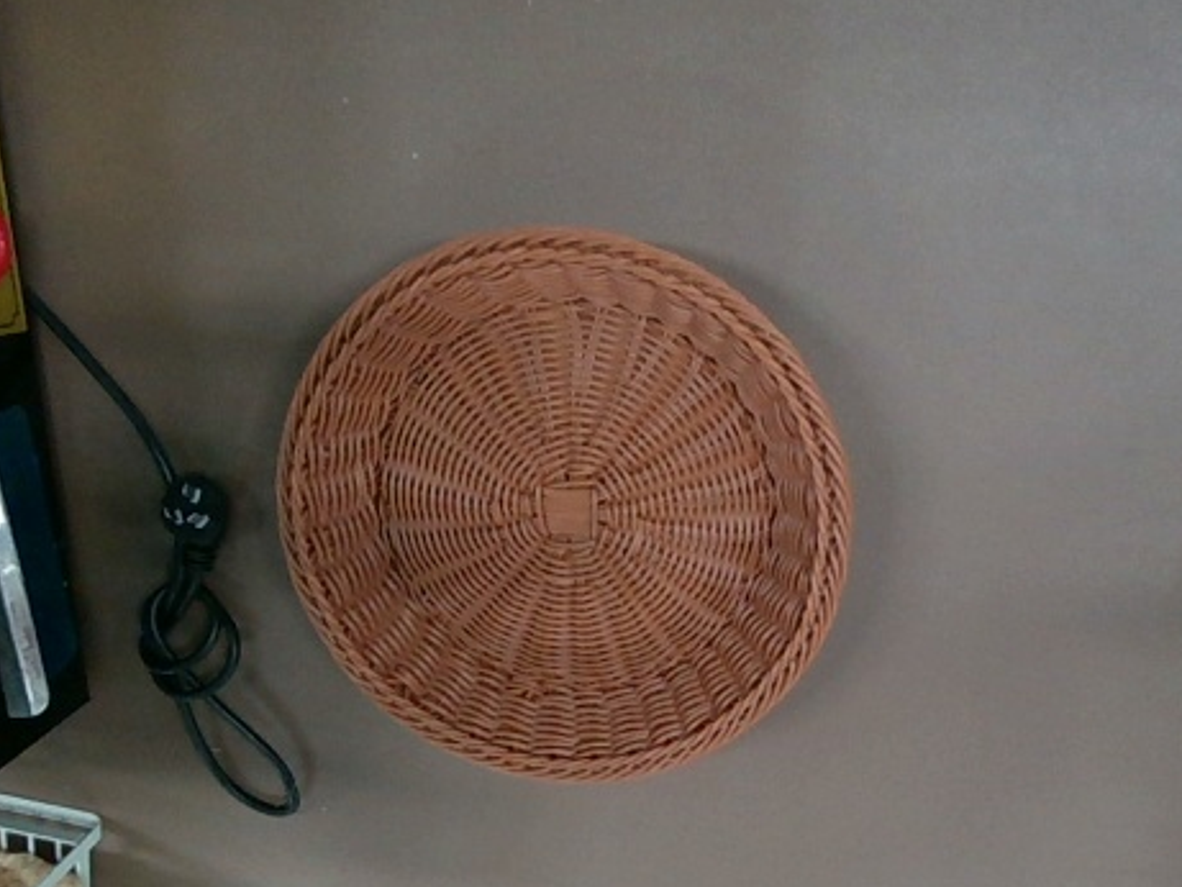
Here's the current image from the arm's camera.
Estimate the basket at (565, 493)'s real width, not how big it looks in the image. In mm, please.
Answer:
approx. 289 mm
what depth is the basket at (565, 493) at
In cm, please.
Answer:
approx. 53.8 cm
